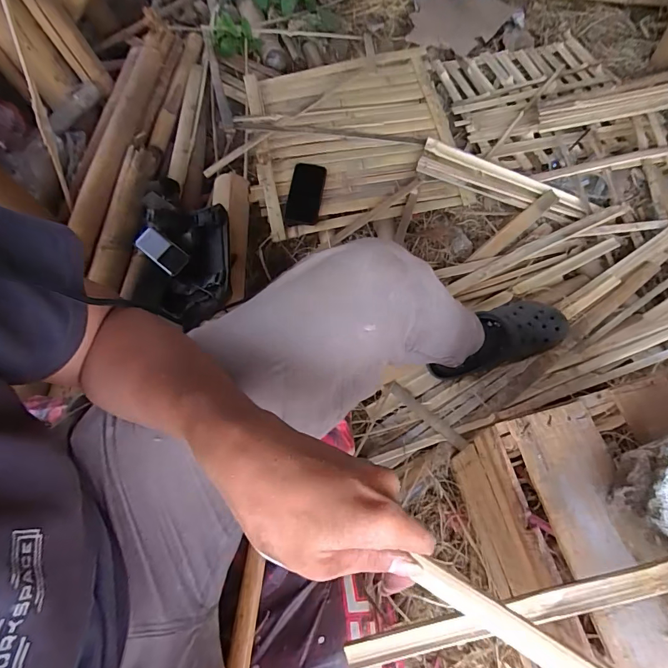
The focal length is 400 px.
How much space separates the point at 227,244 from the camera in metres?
0.848

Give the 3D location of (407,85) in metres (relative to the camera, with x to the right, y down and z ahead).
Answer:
(0.197, -0.667, 1.012)

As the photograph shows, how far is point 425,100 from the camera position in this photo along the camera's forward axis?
38.69 inches

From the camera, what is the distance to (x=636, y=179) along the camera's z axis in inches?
37.15

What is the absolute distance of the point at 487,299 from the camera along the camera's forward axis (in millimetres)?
829

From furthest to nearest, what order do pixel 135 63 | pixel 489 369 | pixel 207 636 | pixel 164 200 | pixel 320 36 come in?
pixel 320 36
pixel 135 63
pixel 164 200
pixel 489 369
pixel 207 636

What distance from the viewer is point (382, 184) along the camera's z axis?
0.957 metres

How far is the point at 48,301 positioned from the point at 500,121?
1130 mm

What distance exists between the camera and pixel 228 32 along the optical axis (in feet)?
3.670

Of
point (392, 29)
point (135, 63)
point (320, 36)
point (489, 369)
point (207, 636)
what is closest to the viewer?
point (207, 636)

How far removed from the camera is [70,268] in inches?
12.25

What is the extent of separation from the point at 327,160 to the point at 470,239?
411 millimetres

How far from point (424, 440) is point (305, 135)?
773 mm

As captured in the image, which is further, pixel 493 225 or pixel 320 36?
pixel 320 36

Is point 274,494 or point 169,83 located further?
point 169,83

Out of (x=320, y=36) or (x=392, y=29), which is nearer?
(x=320, y=36)

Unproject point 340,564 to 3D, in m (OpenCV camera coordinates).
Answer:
(0.005, 0.127, 0.226)

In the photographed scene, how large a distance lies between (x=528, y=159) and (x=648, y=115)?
1.019 feet

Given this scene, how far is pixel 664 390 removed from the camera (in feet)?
1.407

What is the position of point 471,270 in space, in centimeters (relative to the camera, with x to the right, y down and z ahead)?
(31.1, -14.3, 86.2)

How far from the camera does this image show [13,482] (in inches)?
9.46

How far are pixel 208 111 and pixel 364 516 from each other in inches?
48.49

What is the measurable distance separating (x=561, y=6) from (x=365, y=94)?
3.394 ft
